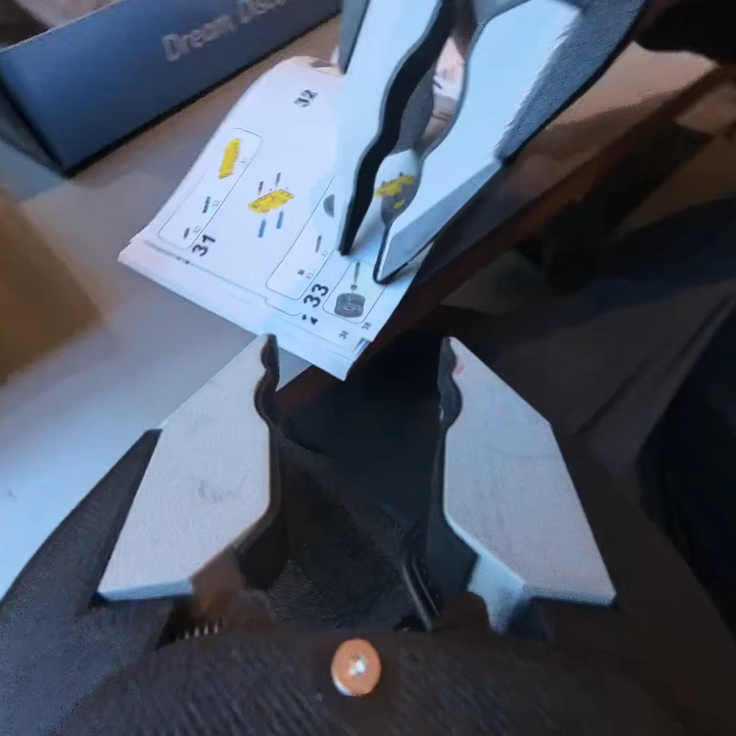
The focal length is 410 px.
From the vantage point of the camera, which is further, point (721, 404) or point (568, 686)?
point (721, 404)

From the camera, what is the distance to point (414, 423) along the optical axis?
0.257 m

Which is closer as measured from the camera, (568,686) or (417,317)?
(568,686)

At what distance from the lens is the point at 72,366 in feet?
0.554

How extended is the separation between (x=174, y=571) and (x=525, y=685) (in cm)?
5.1

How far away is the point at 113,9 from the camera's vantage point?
0.654ft

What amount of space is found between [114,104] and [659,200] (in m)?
0.425

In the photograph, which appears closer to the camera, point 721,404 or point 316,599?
point 721,404

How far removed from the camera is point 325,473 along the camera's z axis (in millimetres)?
755

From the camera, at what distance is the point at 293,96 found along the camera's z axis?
22.3 centimetres

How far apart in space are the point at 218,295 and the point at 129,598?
0.482 feet

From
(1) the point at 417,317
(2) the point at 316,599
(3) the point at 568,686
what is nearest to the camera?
(3) the point at 568,686

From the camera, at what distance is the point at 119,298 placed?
18.6 centimetres

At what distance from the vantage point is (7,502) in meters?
0.142

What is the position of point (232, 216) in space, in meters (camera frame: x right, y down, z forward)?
(-0.066, -0.074, 0.203)

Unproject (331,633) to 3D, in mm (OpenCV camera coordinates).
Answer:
(-5, 34, 52)

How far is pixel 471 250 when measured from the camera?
0.210 meters

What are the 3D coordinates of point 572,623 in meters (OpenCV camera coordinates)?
(0.028, 0.036, 0.057)

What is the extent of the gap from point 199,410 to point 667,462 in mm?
255

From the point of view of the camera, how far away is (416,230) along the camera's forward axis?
16.1cm

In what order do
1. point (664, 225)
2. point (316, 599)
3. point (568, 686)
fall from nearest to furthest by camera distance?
point (568, 686)
point (664, 225)
point (316, 599)

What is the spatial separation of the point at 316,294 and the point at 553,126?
0.191 metres

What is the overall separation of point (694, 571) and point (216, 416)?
24.0cm
